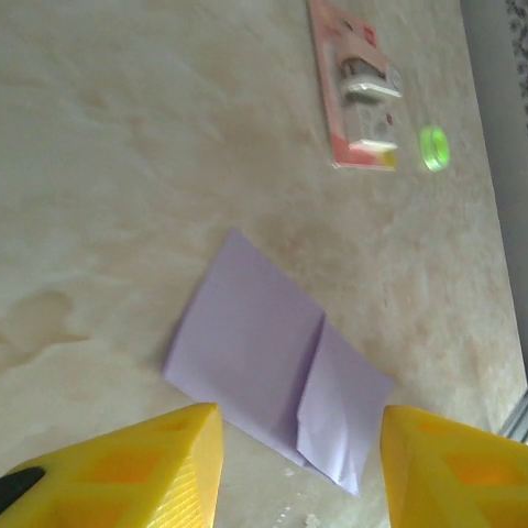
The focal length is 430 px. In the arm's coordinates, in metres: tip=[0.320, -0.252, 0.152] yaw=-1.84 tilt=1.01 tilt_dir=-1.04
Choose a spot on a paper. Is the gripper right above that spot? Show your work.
Paper: at (257, 351)
Where the gripper would land: (62, 387)
Gap right in the image: about 0.109 m
Gap up in the image: about 0.017 m
Image right, in the arm's axes = (cos(yaw), sin(yaw)) = (cos(-1.84), sin(-1.84)) = (-0.266, -0.964)
Image up, in the arm's axes = (-sin(yaw), cos(yaw)) = (0.964, -0.266)
Move = gap right * image right + gap up * image up = 0.109 * (-0.266, -0.964) + 0.017 * (0.964, -0.266) = (-0.013, -0.110) m
Target = tip + move = (0.320, -0.252) + (-0.013, -0.110) = (0.307, -0.362) m
Distance to move = sqrt((-0.013)^2 + (-0.110)^2) = 0.111 m
Lined up (within 0.02 m)? 0.111 >= 0.02, so no
